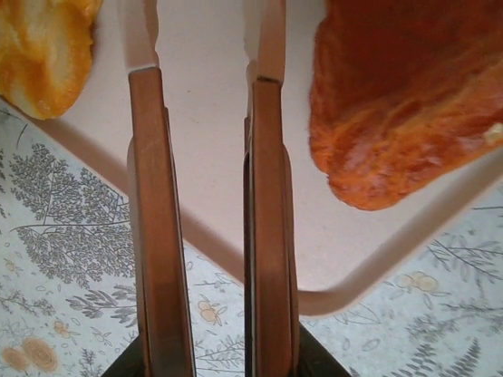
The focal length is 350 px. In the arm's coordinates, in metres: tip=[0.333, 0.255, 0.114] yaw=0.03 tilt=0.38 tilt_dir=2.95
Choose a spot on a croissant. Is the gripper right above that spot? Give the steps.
Croissant: pixel (24, 47)
Going straight down, the gripper lands at: (290, 212)
Gap right in the image: about -0.127 m
Gap up in the image: about 0.081 m
Image right, in the arm's axes = (cos(yaw), sin(yaw)) = (cos(0.03), sin(0.03)) = (1.000, 0.030)
Image up, in the arm's axes = (-sin(yaw), cos(yaw)) = (-0.030, 1.000)
Move = gap right * image right + gap up * image up = -0.127 * (1.000, 0.030) + 0.081 * (-0.030, 1.000) = (-0.129, 0.077) m
Target = tip + move = (0.333, 0.255) + (-0.129, 0.077) = (0.204, 0.332) m
Length of the move = sqrt((-0.129)^2 + 0.077^2) = 0.150 m
Lined up (within 0.02 m)? 0.150 >= 0.02, so no
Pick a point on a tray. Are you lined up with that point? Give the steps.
Tray: pixel (349, 248)
Going straight down, the gripper lands at: (290, 212)
Gap right in the image: about 0.031 m
Gap up in the image: about -0.017 m
Image right, in the arm's axes = (cos(yaw), sin(yaw)) = (cos(0.03), sin(0.03)) = (1.000, 0.030)
Image up, in the arm's axes = (-sin(yaw), cos(yaw)) = (-0.030, 1.000)
Move = gap right * image right + gap up * image up = 0.031 * (1.000, 0.030) + (-0.017) * (-0.030, 1.000) = (0.032, -0.016) m
Target = tip + move = (0.333, 0.255) + (0.032, -0.016) = (0.365, 0.239) m
Length of the move = sqrt(0.032^2 + (-0.016)^2) = 0.036 m
Lined up (within 0.02 m)? 0.036 >= 0.02, so no
